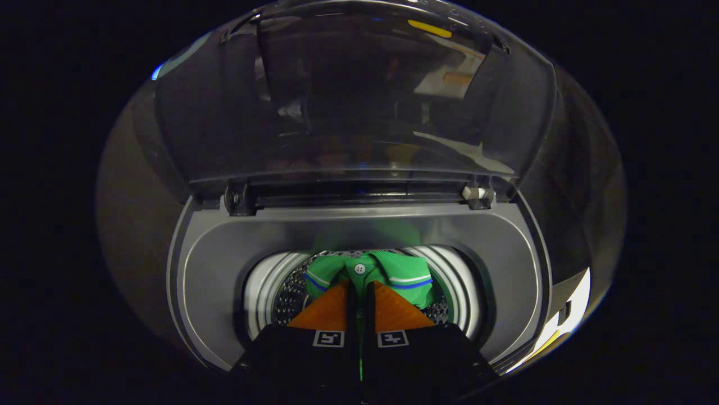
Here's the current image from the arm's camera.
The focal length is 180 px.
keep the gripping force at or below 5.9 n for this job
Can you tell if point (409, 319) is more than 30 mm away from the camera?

Yes

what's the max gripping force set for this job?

5.9 n

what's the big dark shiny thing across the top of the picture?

it's the raised see-through lid of the machine.

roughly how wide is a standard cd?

about 12 cm across

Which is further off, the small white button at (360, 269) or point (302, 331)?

small white button at (360, 269)

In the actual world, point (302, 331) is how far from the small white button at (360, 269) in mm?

86

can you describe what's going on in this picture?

a gripper with orange fingertips is reaching into the round opening of what looks like a top-loading washing machine. it's at a green piece of clothing with blue and white stripes, and a dark see-through lid is raised behind it. the edges of the view are very dark.

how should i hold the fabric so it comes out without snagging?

grip it firmly and lift slowly

